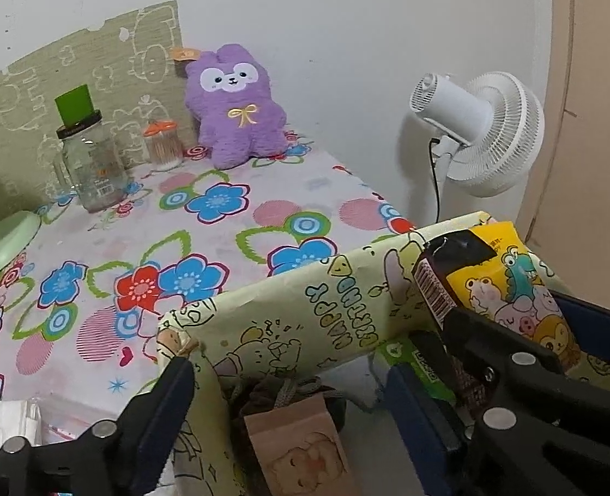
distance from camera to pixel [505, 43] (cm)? 68.8 cm.
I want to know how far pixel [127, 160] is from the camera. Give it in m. 0.537 m.
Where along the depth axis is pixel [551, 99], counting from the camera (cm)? 78.1 cm.
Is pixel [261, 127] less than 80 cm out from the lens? Yep.
